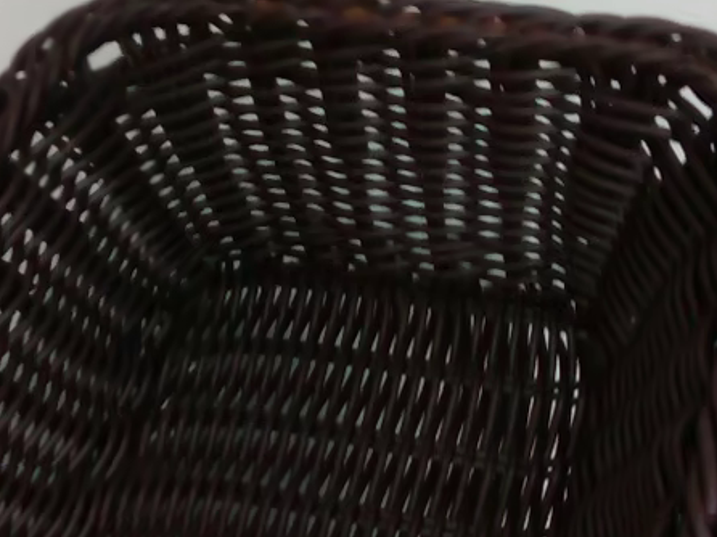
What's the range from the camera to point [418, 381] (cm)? 35.8 cm
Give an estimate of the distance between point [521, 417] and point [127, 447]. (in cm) 14.2 cm
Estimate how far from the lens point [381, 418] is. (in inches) 13.8 in
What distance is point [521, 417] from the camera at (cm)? 34.9 cm
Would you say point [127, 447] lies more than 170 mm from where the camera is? Yes
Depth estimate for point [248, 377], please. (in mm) 365 mm
